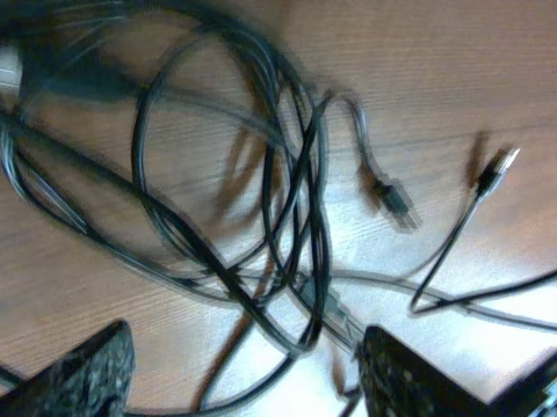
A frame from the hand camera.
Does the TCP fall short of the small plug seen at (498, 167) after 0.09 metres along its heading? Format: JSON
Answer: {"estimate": true}
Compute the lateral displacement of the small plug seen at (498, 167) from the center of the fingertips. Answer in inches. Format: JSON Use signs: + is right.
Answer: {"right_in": 6.5}
